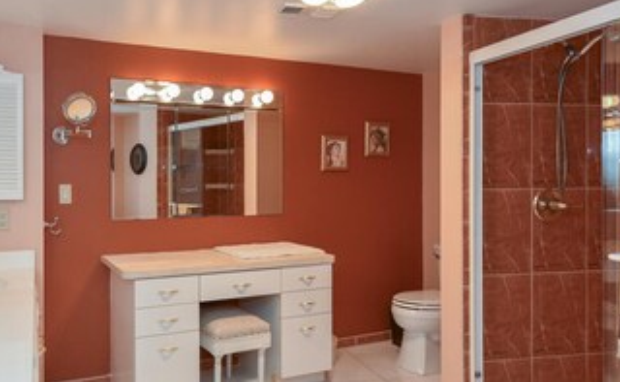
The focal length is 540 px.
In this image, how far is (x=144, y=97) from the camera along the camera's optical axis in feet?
10.4

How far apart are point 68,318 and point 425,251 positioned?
2.66m

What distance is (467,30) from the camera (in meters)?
2.92

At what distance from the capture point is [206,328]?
9.48 feet

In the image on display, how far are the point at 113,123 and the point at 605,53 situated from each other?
2.48m

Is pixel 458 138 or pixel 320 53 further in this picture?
pixel 320 53

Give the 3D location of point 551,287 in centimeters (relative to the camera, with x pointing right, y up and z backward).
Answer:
(124, -52, -299)

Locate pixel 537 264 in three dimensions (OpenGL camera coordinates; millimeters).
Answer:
(1164, -398, -2978)

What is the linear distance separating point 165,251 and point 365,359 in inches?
62.0

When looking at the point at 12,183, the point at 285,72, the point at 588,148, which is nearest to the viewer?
the point at 12,183

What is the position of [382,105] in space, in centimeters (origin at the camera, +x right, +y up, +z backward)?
(50, 61, -413)

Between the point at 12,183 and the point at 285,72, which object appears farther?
the point at 285,72

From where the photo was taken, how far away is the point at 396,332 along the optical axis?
4006 millimetres

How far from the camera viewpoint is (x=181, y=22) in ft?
9.25

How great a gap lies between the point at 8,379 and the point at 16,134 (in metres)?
1.88

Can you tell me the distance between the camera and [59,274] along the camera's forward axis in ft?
9.51

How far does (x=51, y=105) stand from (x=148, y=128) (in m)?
0.56

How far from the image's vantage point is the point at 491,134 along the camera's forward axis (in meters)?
2.91

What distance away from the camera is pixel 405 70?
165 inches

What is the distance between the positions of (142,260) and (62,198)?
1.92 ft

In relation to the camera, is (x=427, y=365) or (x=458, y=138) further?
(x=427, y=365)

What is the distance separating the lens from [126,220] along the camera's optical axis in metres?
3.13

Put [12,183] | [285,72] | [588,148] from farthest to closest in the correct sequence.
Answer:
[285,72] > [588,148] > [12,183]
